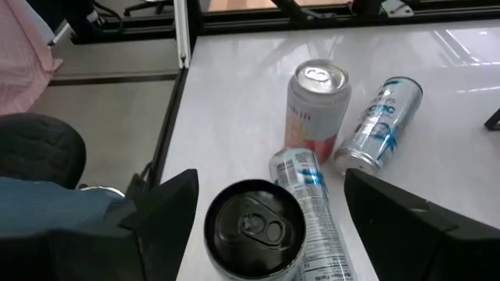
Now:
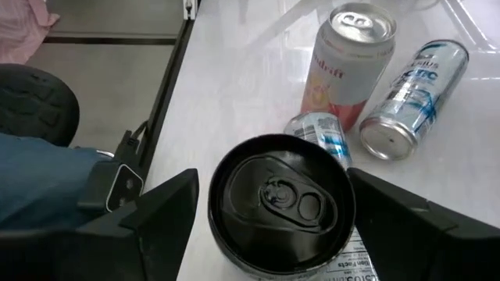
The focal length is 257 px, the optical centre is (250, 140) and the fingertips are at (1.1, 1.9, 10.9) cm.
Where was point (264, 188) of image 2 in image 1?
[242, 219]
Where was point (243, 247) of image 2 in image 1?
[227, 261]
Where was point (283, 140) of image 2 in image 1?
[257, 183]
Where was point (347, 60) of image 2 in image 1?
[311, 106]
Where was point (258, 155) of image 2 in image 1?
[239, 195]
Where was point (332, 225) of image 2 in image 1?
[289, 244]
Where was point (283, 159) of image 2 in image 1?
[257, 197]
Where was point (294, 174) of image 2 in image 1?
[264, 208]
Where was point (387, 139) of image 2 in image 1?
[357, 166]
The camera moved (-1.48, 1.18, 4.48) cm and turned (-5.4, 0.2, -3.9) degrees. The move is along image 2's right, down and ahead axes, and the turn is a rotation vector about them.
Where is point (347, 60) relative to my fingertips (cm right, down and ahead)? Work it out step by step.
Same point in image 1: (311, 106)
Lens distortion: small
Without the rotation = (311, 106) rotated by (5.4, -0.2, 3.9) degrees = (314, 85)
Disparity in x = 314 - 347 = -33 px
Pixels from centre = 314 - 250 = 64 px
Depth = (focal length * move right - pixels from centre * move ahead) / disparity = (257 * (-1.48) - 64 * 4.48) / (-33) = (-380.36 - 286.72) / (-33) = -667.08 / (-33) = 20.2 cm
Right of the camera = (x - centre x) * depth / focal length = (347 - 250) * 20.2 / 257 = 7.6 cm
Down from the camera = (y - centre y) * depth / focal length = (60 - 140) * 20.2 / 257 = -6.3 cm
From the fingertips = (right, down, depth) - fingertips = (7.6, -6.3, 20.2) - (1.1, 1.9, 10.9) = (6.5, -8.2, 9.3) cm
Between the fingers? no
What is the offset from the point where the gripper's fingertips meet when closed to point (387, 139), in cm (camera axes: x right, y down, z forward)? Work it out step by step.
Same point in image 1: (357, 166)
Lens distortion: small
Without the rotation = (357, 166) rotated by (5.4, -0.2, 3.9) degrees = (354, 149)
Disparity in x = 354 - 387 = -33 px
Pixels from centre = 354 - 250 = 104 px
Depth = (focal length * move right - pixels from centre * move ahead) / disparity = (257 * (-1.48) - 104 * 4.48) / (-33) = (-380.36 - 465.92) / (-33) = -846.28 / (-33) = 25.6 cm
Right of the camera ~ 13.8 cm
Down from the camera ~ -0.1 cm
From the fingertips = (right, down, depth) - fingertips = (13.8, -0.1, 25.6) - (1.1, 1.9, 10.9) = (12.7, -2.0, 14.7) cm
Between the fingers? no
